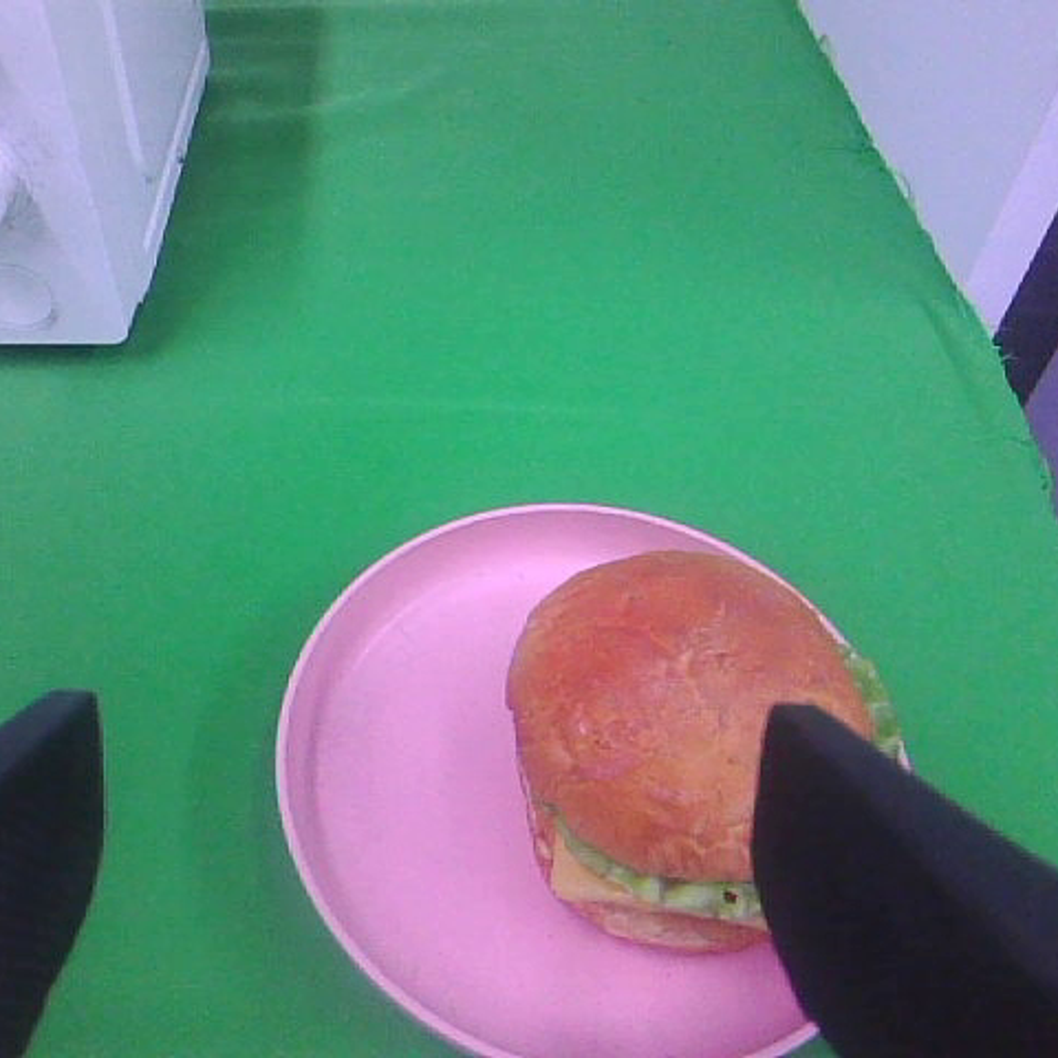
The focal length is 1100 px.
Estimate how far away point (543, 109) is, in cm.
69.9
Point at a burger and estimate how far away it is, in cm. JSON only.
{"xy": [668, 719], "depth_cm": 29.5}
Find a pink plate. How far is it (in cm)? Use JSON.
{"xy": [384, 761], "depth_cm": 38.1}
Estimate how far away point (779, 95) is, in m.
0.709
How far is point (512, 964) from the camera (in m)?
0.335
